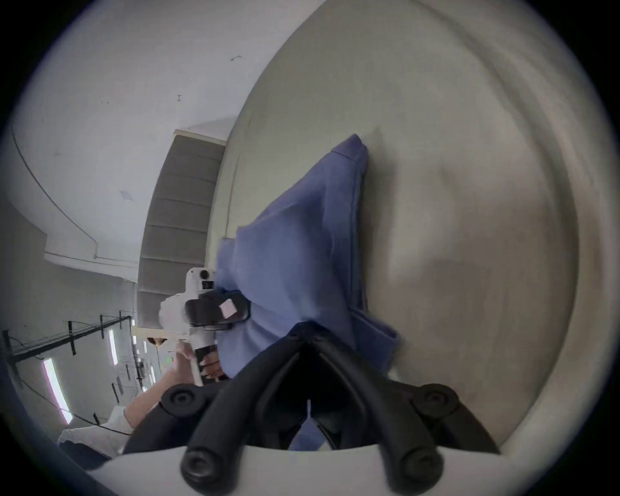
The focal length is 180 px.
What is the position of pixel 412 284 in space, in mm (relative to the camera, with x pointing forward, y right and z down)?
(76, 48, 17)

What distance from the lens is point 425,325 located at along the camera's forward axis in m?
0.07

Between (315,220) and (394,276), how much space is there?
0.180 ft

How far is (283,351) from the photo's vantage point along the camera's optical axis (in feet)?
0.23

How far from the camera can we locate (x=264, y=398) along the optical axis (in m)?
0.04

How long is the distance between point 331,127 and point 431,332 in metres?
0.16

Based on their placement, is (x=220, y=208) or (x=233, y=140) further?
(x=233, y=140)

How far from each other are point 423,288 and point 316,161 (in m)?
0.13

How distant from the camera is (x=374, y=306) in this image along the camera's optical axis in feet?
0.30

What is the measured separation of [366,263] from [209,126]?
4.245ft

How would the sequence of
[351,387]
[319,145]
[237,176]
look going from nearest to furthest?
[351,387] → [319,145] → [237,176]

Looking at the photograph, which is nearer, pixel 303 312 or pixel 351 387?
pixel 351 387

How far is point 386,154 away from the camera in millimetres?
92

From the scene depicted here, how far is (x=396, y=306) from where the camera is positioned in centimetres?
8.1

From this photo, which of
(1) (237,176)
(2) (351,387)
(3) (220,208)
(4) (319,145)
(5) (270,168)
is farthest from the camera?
(3) (220,208)

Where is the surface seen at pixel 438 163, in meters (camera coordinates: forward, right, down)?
(0.067, 0.061, -0.040)

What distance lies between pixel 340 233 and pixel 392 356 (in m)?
0.07

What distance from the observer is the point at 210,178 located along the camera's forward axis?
91.0 cm

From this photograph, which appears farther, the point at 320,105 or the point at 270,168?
the point at 270,168

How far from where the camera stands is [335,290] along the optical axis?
0.10 meters

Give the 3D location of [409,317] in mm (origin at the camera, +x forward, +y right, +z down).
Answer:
(74, 47, 33)

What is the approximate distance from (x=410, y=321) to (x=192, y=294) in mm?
269

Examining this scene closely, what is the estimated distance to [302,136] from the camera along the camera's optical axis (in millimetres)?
171
